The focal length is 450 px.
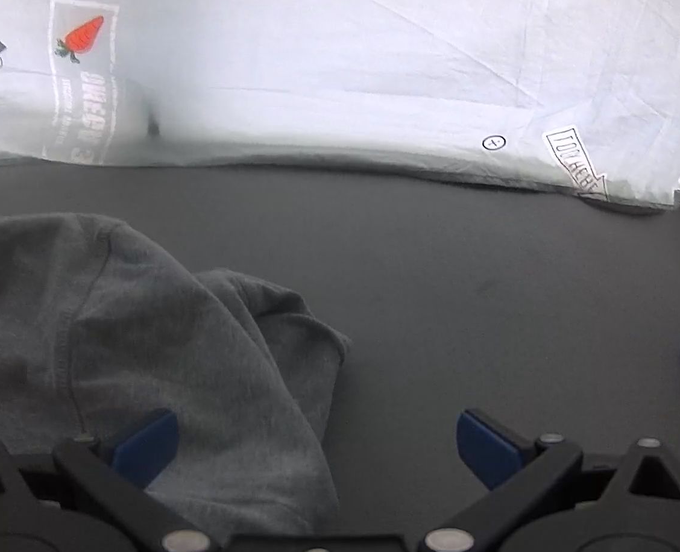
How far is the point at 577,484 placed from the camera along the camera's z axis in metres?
0.078

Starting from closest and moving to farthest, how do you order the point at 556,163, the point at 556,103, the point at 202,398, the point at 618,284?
the point at 202,398, the point at 618,284, the point at 556,103, the point at 556,163

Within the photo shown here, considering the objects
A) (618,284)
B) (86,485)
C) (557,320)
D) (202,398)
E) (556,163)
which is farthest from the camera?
(556,163)

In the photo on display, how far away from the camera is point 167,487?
0.158m

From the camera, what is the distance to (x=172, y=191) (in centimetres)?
41.0

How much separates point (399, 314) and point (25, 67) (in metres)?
0.467

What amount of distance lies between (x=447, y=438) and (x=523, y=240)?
9.90 inches

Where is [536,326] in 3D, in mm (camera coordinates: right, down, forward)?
(153, 38, 322)

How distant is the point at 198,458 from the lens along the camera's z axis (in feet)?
0.544

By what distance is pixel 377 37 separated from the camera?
380 mm

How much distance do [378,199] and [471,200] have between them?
10.6cm

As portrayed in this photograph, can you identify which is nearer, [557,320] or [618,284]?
[557,320]

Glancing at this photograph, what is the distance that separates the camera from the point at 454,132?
47.2 centimetres

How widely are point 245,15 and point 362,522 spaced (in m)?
0.404

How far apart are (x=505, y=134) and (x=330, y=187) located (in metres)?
0.216

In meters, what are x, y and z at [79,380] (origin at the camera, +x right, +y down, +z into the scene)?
(-0.110, 0.043, 0.164)

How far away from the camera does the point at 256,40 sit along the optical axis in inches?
14.77

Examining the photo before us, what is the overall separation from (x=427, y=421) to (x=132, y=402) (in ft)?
0.530

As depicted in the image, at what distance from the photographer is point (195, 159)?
45.4 centimetres

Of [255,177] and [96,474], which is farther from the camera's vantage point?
[255,177]

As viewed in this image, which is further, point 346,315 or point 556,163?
point 556,163

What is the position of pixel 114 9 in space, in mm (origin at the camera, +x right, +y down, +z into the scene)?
(-209, -258, 332)

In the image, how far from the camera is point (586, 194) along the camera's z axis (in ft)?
1.708
